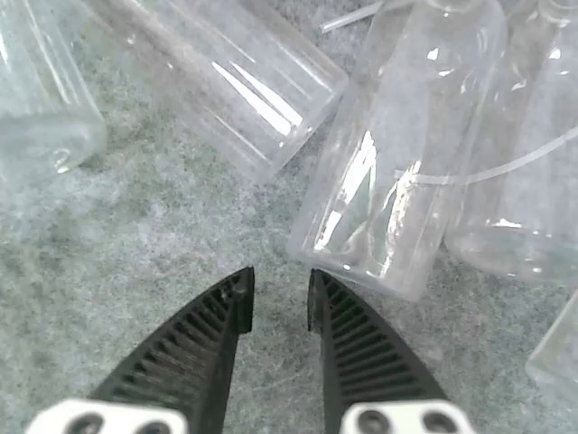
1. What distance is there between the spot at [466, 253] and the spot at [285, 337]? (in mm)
The distance is about 72mm.
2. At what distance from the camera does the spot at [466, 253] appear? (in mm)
148mm, roughly.
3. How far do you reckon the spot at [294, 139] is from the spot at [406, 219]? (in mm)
roughly 49mm
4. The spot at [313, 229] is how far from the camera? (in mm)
The spot at [313, 229] sits about 143mm away.
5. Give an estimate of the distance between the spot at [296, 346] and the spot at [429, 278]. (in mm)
I'd say 53mm.
